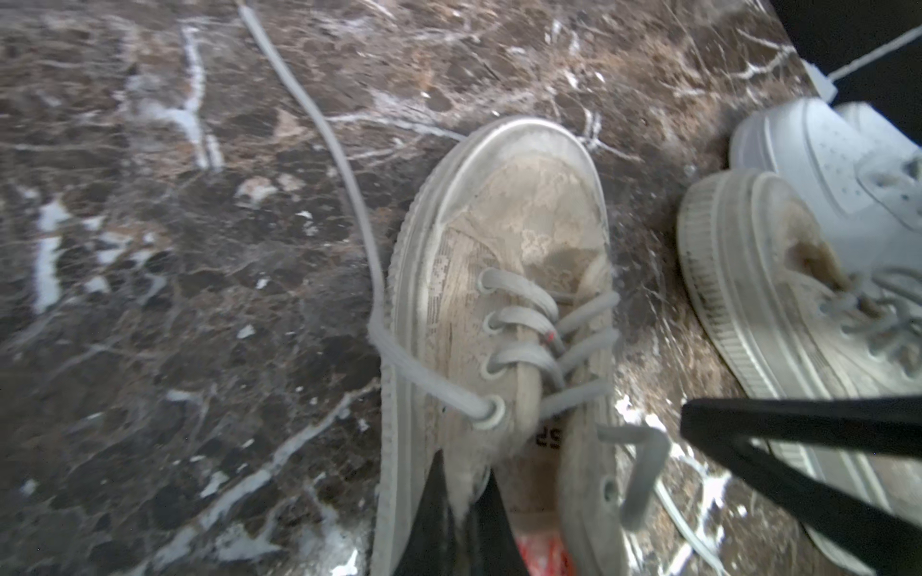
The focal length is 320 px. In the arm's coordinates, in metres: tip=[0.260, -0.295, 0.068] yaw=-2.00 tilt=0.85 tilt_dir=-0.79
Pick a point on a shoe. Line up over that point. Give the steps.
Shoe: at (805, 339)
Going straight down, the gripper lands at: (408, 438)
Offset right in the image ≈ 0.214 m
Offset up in the image ≈ 0.043 m
Image right, in the arm's axes = (cos(yaw), sin(yaw)) = (cos(-2.00), sin(-2.00)) = (-0.416, -0.909)
Image up, in the arm's axes = (-sin(yaw), cos(yaw)) = (0.909, -0.416)
Move = offset right × image right + offset up × image up = 0.214 × (-0.416, -0.909) + 0.043 × (0.909, -0.416) = (-0.050, -0.212) m
New position = tip + move = (0.260, -0.295) + (-0.050, -0.212) = (0.210, -0.507) m
Length of the move = √((-0.050)² + (-0.212)²) = 0.218 m
Already lined up (within 0.02 m)? 0.218 ≥ 0.02, so no
